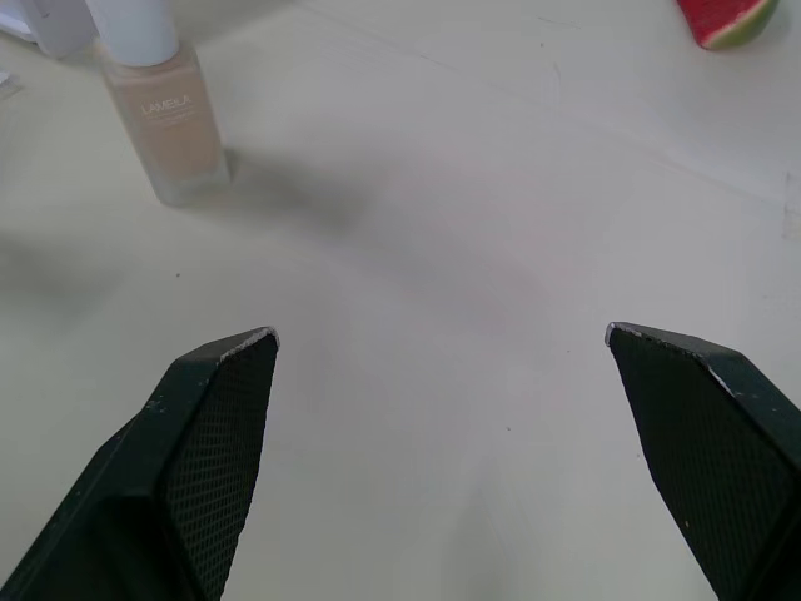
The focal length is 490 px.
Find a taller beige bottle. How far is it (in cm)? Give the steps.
Location: (152, 69)
Endpoints: (118, 107), (202, 81)
Size in pixels = sqrt((202 - 118)^2 + (107 - 81)^2) = 88 px
True size: about 3.3 cm
Distance from the camera = focal length * true size / size in pixels = 490 * 3.3 / 88 = 18.4 cm
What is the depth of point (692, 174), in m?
0.259
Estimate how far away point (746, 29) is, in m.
0.330
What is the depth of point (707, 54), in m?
0.329
